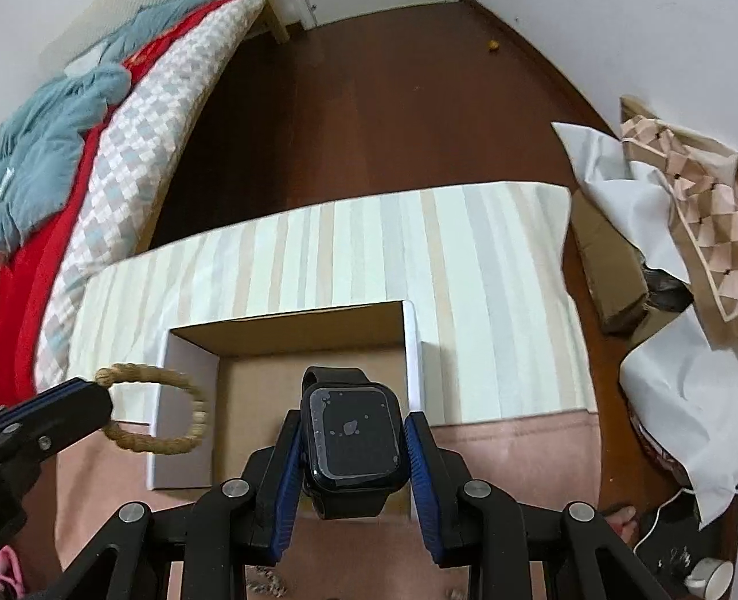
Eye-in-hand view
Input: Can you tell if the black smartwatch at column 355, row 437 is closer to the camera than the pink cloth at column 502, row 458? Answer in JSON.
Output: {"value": true}
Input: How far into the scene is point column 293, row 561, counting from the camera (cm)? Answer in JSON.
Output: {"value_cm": 20.5}
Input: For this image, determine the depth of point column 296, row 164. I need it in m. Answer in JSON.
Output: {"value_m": 1.051}
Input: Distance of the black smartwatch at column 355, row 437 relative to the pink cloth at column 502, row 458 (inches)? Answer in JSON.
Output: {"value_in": 6.2}
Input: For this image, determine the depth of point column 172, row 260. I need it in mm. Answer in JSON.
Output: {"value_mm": 362}
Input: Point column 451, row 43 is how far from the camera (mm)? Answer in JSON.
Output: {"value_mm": 1247}
